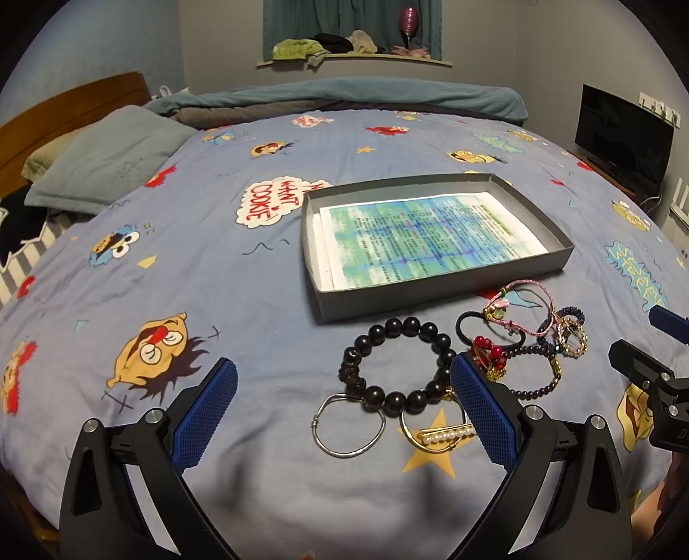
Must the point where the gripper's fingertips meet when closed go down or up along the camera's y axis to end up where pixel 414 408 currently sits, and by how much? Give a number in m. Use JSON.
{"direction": "down", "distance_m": 0.047}

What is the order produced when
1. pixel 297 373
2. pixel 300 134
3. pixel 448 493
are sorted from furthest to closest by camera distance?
pixel 300 134 → pixel 297 373 → pixel 448 493

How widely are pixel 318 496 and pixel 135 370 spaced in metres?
0.186

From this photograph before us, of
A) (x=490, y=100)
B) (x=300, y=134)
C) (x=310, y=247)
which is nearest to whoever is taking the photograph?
(x=310, y=247)

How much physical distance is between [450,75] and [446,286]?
95.23 inches

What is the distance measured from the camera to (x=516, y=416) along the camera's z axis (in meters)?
0.062

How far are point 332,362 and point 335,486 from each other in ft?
0.305

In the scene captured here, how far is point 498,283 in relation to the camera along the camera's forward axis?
22.9 centimetres

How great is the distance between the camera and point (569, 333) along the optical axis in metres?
0.175

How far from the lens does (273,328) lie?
22.1 centimetres

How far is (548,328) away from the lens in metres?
0.181

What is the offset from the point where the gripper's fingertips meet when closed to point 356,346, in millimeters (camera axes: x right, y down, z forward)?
(10, 13, 70)

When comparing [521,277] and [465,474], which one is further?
[521,277]

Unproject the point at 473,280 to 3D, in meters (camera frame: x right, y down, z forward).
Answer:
(0.116, -0.004, 0.219)

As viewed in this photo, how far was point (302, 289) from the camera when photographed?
25.3cm

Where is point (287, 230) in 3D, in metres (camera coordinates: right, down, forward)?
(-0.071, -0.068, 0.322)

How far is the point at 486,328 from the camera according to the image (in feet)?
0.659

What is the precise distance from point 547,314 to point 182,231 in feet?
1.550

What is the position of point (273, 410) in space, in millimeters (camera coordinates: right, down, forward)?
(-49, 87, 164)

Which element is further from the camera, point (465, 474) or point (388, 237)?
point (388, 237)

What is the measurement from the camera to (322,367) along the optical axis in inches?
7.58

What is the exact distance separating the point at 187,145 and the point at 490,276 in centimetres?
94.8

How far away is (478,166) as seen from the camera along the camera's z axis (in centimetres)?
46.8

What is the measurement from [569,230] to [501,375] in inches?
11.80

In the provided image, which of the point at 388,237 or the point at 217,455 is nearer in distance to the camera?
the point at 217,455

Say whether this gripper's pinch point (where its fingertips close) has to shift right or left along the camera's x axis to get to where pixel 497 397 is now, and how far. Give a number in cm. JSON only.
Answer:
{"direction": "right", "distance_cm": 5.1}

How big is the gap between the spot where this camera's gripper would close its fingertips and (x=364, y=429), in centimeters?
6.6
